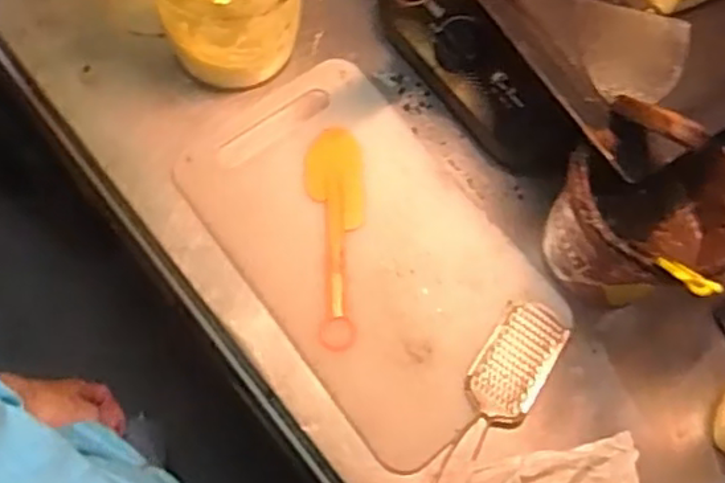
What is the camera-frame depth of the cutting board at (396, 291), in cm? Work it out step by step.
Edge pixels: (207, 131), (470, 425)
Real size parallel to the image plane ≈ 33.3 cm
Size in the image = √((470 − 207)² + (425 − 131)²) = 394 px
Focal length ≈ 760 px
Depth = focal length × real size ÷ size in the image = 760 × 33.3 ÷ 394 = 64.2 cm
